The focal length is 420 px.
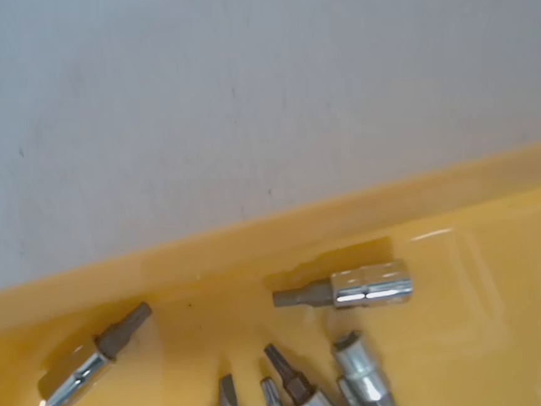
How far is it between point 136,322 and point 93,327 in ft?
0.044

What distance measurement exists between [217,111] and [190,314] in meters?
0.057

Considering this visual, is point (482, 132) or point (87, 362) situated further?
point (482, 132)

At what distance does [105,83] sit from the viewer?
0.124 m

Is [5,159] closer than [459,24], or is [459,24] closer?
[5,159]

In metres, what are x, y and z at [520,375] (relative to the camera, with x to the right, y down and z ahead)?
(0.072, 0.048, 0.134)

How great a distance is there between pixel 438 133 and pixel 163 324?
0.096m

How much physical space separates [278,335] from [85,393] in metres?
0.060

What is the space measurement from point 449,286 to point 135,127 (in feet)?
0.337

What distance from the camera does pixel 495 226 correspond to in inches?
5.37

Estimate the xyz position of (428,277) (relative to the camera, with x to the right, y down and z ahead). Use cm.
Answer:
(4.5, 2.1, 13.2)

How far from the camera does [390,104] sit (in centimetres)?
13.6

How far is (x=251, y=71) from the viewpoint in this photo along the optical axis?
0.130 metres

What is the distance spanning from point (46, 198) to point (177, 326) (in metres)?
0.053

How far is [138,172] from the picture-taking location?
0.409ft

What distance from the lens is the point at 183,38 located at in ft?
0.418

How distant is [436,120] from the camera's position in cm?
13.7

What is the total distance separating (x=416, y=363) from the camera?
5.14 inches

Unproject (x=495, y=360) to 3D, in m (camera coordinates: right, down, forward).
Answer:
(0.064, 0.044, 0.133)

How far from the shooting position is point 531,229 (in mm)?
138
